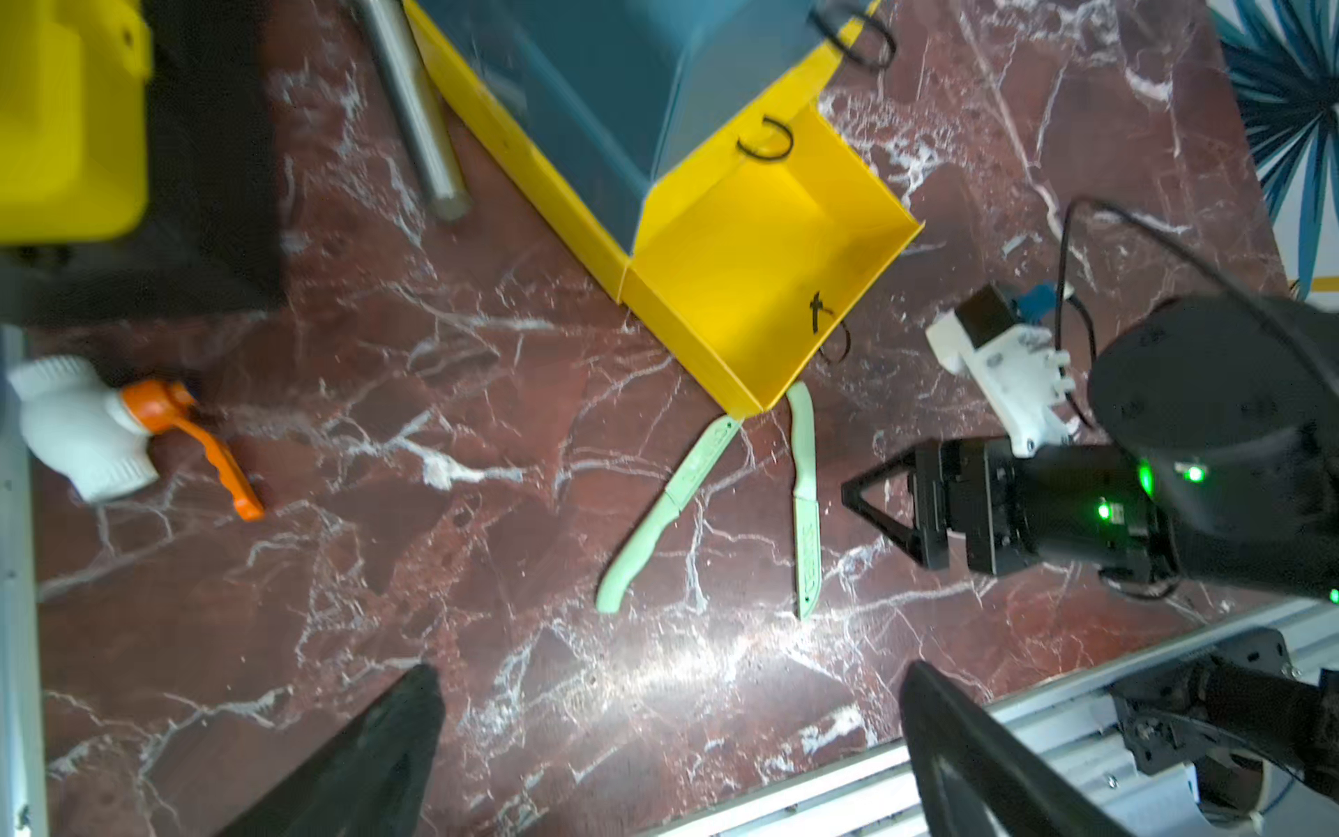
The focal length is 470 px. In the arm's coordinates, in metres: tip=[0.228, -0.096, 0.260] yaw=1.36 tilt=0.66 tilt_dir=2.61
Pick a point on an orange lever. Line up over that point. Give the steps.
Orange lever: at (160, 402)
Spot straight below the gripper: (585, 548)
Error right in the picture ≈ -0.247 m
Error up in the picture ≈ 0.086 m
Picture right, in the arm's axes = (cos(yaw), sin(yaw)) = (cos(1.36), sin(1.36)) = (0.209, 0.978)
Picture up, in the arm's axes = (-sin(yaw), cos(yaw)) = (-0.978, 0.209)
Move = error right × picture right + error up × picture up = -0.247 × (0.209, 0.978) + 0.086 × (-0.978, 0.209) = (-0.136, -0.224) m
Goal = tip + move = (0.228, -0.096) + (-0.136, -0.224) = (0.092, -0.320) m
Length of the move = √((-0.136)² + (-0.224)²) = 0.262 m
Lined up before moving (within 0.02 m)? 0.262 ≥ 0.02, so no
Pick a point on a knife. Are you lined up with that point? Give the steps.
Knife: at (676, 495)
Spot straight below the gripper: (585, 548)
Error right in the picture ≈ 0.065 m
Error up in the picture ≈ 0.034 m
Picture right, in the arm's axes = (cos(yaw), sin(yaw)) = (cos(1.36), sin(1.36)) = (0.209, 0.978)
Picture up, in the arm's axes = (-sin(yaw), cos(yaw)) = (-0.978, 0.209)
Move = error right × picture right + error up × picture up = 0.065 × (0.209, 0.978) + 0.034 × (-0.978, 0.209) = (-0.020, 0.071) m
Goal = tip + move = (0.228, -0.096) + (-0.020, 0.071) = (0.208, -0.025) m
Length of the move = √((-0.020)² + 0.071²) = 0.074 m
Lined up (within 0.02 m)? 0.074 ≥ 0.02, so no
